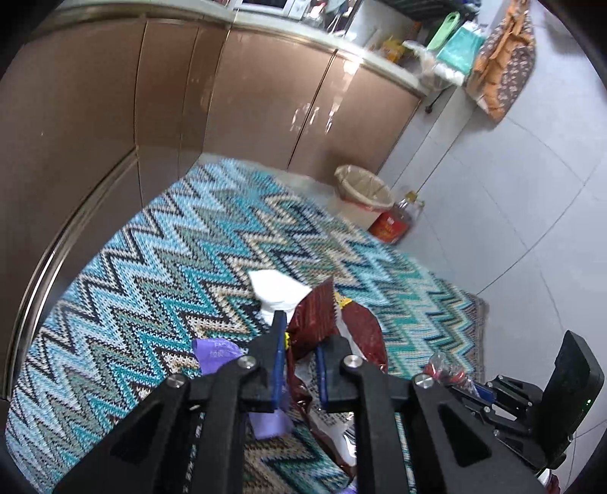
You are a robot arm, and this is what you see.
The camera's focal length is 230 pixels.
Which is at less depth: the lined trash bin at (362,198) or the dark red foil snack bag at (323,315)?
the dark red foil snack bag
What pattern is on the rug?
Zigzag chevron stripes
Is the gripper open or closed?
The gripper is partly open.
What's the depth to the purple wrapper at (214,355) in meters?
0.154 metres
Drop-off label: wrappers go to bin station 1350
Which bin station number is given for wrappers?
Wrappers go to bin station 1350.
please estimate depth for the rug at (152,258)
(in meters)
0.221 metres
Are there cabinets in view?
Yes, brown ones
